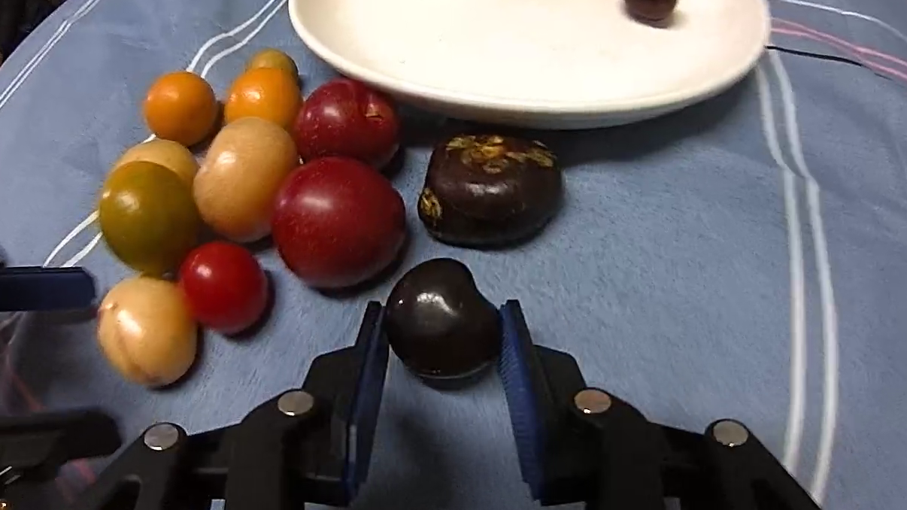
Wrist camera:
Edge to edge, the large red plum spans 0.04m.
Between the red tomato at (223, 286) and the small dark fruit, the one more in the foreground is the small dark fruit.
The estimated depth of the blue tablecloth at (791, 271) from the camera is 0.13m.
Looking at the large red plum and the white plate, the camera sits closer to the large red plum.
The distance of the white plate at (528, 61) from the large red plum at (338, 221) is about 0.12m.
